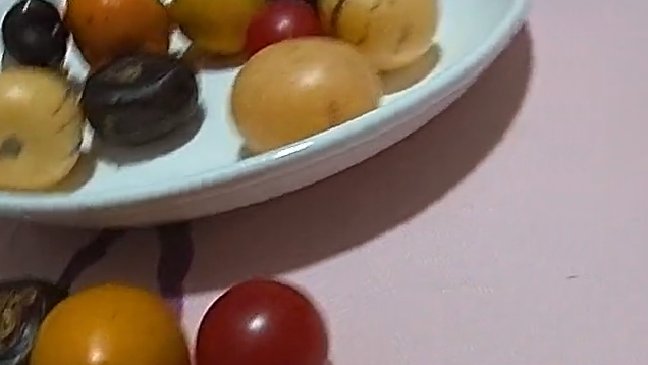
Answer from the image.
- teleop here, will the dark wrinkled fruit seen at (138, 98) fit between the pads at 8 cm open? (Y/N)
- Y
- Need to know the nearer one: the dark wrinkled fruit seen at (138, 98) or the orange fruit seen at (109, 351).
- the orange fruit
